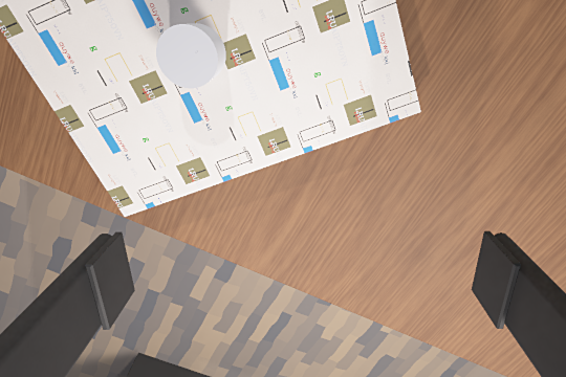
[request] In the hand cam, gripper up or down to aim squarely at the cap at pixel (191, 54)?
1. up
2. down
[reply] 1.
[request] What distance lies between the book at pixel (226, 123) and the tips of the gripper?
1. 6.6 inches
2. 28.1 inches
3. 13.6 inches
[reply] 1.
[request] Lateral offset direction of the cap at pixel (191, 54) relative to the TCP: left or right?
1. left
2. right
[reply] 1.
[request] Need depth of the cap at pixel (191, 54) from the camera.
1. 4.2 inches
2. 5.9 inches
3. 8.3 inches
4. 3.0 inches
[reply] 3.
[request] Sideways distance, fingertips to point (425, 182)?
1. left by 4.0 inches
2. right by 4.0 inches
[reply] 2.
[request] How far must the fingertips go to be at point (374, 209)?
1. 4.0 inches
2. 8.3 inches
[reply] 2.
